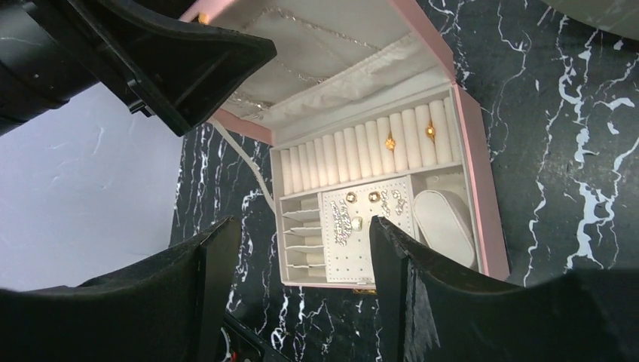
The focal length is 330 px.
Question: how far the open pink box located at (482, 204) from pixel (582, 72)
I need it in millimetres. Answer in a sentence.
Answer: The open pink box located at (482, 204) and pixel (582, 72) sit about 147 millimeters from each other.

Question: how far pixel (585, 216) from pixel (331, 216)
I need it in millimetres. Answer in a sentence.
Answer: Pixel (585, 216) and pixel (331, 216) sit about 226 millimeters from each other.

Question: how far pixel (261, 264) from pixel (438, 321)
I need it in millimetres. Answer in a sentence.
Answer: Pixel (261, 264) and pixel (438, 321) sit about 497 millimeters from each other.

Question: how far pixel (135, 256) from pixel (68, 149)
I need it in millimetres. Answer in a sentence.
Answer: Pixel (135, 256) and pixel (68, 149) sit about 279 millimeters from each other.

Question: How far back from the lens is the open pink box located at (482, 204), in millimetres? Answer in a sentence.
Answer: The open pink box located at (482, 204) lies at roughly 267 millimeters from the camera.

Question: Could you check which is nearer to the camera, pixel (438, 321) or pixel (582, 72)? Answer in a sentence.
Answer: Comparing pixel (438, 321) and pixel (582, 72), the smaller distance from the camera belongs to pixel (438, 321).

